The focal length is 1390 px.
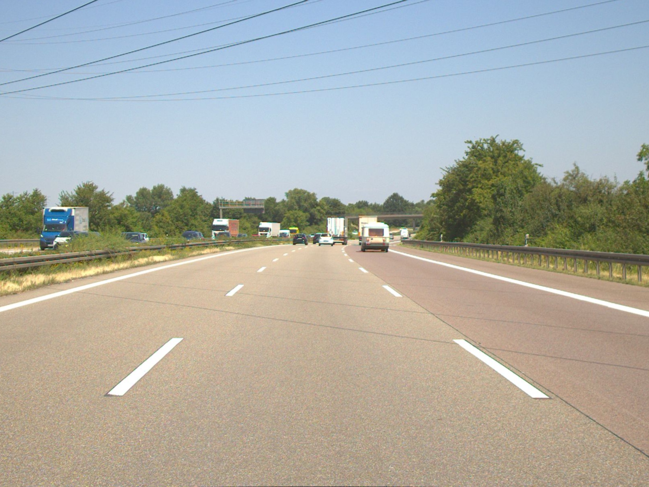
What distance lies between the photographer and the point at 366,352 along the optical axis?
55.9 ft

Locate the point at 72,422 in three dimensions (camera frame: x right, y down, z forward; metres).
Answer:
(-1.96, 1.38, 10.80)

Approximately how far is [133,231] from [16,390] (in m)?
46.9

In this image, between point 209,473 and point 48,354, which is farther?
point 48,354

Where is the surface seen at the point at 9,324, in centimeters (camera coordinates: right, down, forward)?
(-488, 125, 2147)

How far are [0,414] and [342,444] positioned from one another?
10.1 ft

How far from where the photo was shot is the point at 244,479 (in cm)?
840

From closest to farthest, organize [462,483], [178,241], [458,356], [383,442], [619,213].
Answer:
1. [462,483]
2. [383,442]
3. [458,356]
4. [619,213]
5. [178,241]

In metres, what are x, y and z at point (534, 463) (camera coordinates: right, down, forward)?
(1.36, 1.42, 9.03)

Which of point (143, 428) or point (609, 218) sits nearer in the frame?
point (143, 428)

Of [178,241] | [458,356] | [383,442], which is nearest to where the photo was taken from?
[383,442]

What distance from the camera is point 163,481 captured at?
27.6 feet

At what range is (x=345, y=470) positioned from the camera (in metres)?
8.79

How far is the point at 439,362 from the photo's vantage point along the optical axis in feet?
51.8

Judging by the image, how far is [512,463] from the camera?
9.02m

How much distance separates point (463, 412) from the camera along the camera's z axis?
1156 cm

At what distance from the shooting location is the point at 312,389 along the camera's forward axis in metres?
13.1

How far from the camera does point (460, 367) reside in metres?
15.2

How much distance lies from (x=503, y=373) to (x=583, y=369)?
0.99 meters

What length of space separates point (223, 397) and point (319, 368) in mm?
2825

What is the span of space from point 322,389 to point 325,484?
483cm

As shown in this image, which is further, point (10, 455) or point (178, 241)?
point (178, 241)

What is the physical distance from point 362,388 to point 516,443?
11.3 ft
